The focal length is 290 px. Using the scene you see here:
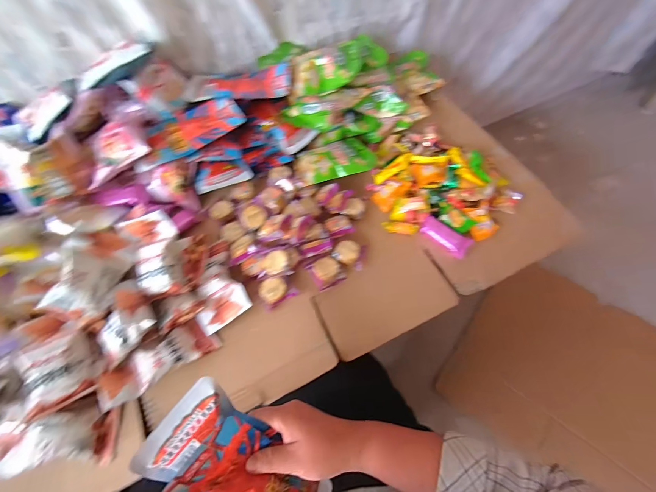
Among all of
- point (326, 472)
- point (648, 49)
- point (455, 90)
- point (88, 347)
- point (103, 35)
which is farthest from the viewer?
point (648, 49)

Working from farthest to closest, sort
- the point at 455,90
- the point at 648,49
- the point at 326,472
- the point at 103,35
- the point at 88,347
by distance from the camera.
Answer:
the point at 648,49
the point at 455,90
the point at 103,35
the point at 88,347
the point at 326,472

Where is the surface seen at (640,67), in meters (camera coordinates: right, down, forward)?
(1.296, -0.743, 1.208)

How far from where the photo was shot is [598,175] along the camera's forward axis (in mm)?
1180

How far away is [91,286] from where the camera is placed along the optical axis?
384 millimetres

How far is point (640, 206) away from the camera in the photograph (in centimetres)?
109.0

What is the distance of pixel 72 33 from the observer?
0.490 meters

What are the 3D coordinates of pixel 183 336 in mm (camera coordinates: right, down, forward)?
(-213, 133, 430)

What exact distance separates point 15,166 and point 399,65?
2.499 feet

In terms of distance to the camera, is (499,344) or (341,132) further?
(499,344)

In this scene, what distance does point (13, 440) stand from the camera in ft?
1.213

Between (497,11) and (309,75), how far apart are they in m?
0.665

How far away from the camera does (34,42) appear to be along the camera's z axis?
48.3 cm

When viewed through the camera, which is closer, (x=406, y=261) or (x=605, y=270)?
(x=406, y=261)

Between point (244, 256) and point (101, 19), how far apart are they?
47.0cm

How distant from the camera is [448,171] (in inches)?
22.23

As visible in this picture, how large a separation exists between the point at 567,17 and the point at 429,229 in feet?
3.520

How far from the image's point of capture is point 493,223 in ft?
1.763

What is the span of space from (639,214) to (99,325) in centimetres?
164.9

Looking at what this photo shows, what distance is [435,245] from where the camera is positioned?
0.521m

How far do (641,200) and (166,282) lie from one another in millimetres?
1571

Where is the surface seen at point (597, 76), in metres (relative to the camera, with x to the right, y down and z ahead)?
(1.146, -0.720, 1.235)

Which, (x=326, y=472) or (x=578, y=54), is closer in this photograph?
(x=326, y=472)
